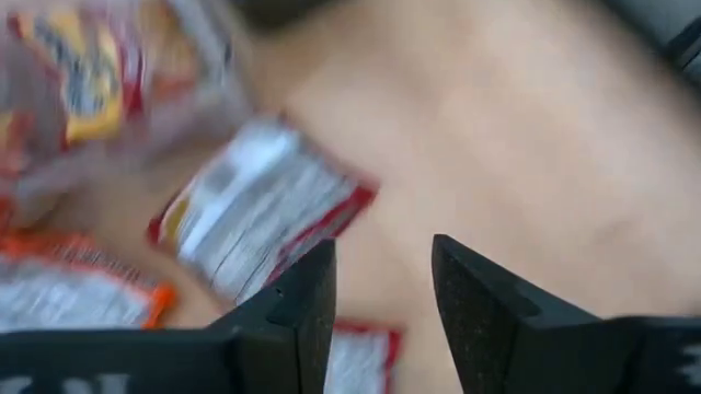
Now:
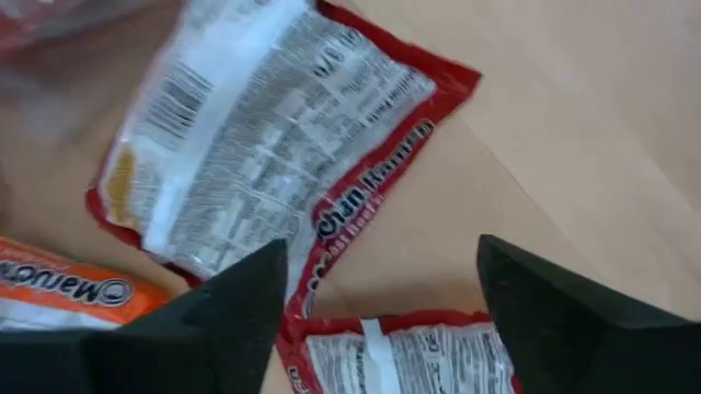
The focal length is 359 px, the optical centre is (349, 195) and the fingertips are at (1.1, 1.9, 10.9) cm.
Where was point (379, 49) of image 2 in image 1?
[328, 166]
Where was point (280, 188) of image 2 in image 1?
[261, 234]
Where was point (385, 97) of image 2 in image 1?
[327, 190]
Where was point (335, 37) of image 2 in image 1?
[308, 157]
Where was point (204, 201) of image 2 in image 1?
[219, 233]
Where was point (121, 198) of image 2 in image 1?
[173, 224]
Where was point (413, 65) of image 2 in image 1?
[345, 175]
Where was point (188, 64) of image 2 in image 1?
[232, 159]
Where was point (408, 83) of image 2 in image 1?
[340, 184]
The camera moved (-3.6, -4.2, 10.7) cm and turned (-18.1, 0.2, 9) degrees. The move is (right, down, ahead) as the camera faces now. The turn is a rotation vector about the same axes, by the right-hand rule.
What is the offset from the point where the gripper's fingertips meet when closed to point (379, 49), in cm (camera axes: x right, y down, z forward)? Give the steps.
Same point in image 1: (328, 166)
Lens distortion: small
Without the rotation = (328, 166) rotated by (18.1, -0.2, -9) degrees = (311, 49)
Parallax in x = 311 - 379 = -68 px
Pixels from centre = 311 - 349 = -38 px
Depth = (focal length * move right - pixels from centre * move ahead) / parallax = (359 * (-3.6) - (-38) * 10.7) / (-68) = (-1292.4 - (-406.6)) / (-68) = -885.8 / (-68) = 13.0 cm
Right of the camera = (x - centre x) * depth / focal length = (379 - 349) * 13.0 / 359 = 1.1 cm
Down from the camera = (y - centre y) * depth / focal length = (49 - 195) * 13.0 / 359 = -5.3 cm
Offset = (right, down, depth) - fingertips = (1.1, -5.3, 13.0) - (1.1, 1.9, 10.9) = (0.0, -7.2, 2.1) cm
Between the fingers? no
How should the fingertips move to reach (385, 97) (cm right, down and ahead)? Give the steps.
Same point in image 1: (327, 190)
Lens distortion: small
Without the rotation = (327, 190) rotated by (18.1, -0.2, -9) degrees = (315, 77)
Parallax in x = 315 - 385 = -70 px
Pixels from centre = 315 - 349 = -34 px
Depth = (focal length * move right - pixels from centre * move ahead) / parallax = (359 * (-3.6) - (-34) * 10.7) / (-70) = (-1292.4 - (-363.8)) / (-70) = -928.6 / (-70) = 13.3 cm
Right of the camera = (x - centre x) * depth / focal length = (385 - 349) * 13.3 / 359 = 1.3 cm
Down from the camera = (y - centre y) * depth / focal length = (97 - 195) * 13.3 / 359 = -3.6 cm
Offset = (right, down, depth) - fingertips = (1.3, -3.6, 13.3) - (1.1, 1.9, 10.9) = (0.2, -5.5, 2.4) cm
Between the fingers? no
